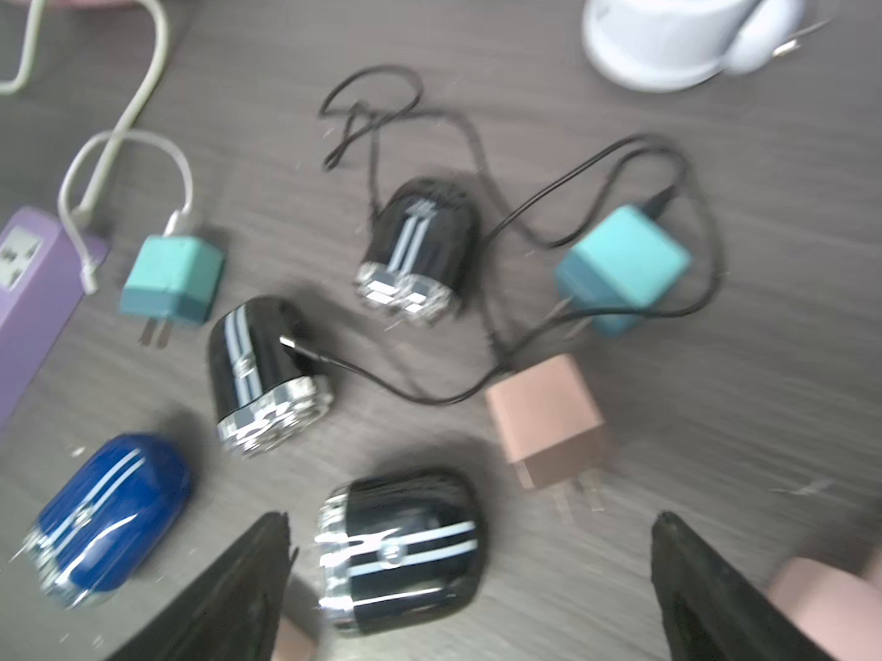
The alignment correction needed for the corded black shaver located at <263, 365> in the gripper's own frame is 0.109 m left and 0.030 m down.
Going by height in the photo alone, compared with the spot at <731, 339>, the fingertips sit lower.
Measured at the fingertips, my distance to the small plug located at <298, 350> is 0.149 m.
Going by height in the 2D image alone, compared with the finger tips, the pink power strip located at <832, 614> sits lower.
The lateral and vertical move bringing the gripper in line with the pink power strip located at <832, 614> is 0.114 m right and 0.060 m down.
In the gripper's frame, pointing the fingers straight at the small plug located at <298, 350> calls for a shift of 0.095 m left and 0.027 m down.
